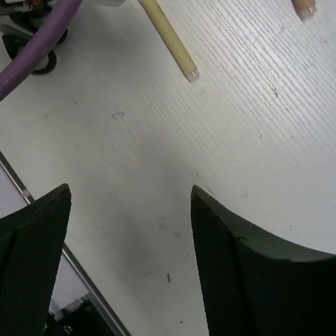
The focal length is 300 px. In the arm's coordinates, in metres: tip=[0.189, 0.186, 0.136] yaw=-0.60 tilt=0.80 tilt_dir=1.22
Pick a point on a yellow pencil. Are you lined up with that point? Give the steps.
Yellow pencil: at (168, 36)
Spot straight below the gripper: (169, 160)
Gap right in the picture ≈ -0.002 m
Gap up in the picture ≈ 0.107 m
Picture right, in the arm's axes = (cos(yaw), sin(yaw)) = (cos(-0.60), sin(-0.60)) = (0.825, -0.565)
Picture up, in the arm's axes = (-sin(yaw), cos(yaw)) = (0.565, 0.825)
Move = gap right × picture right + gap up × picture up = -0.002 × (0.825, -0.565) + 0.107 × (0.565, 0.825) = (0.059, 0.089) m
Target = tip + move = (0.189, 0.186) + (0.059, 0.089) = (0.248, 0.275) m
Length of the move = √(0.059² + 0.089²) = 0.107 m
Lined up (within 0.02 m)? 0.107 ≥ 0.02, so no
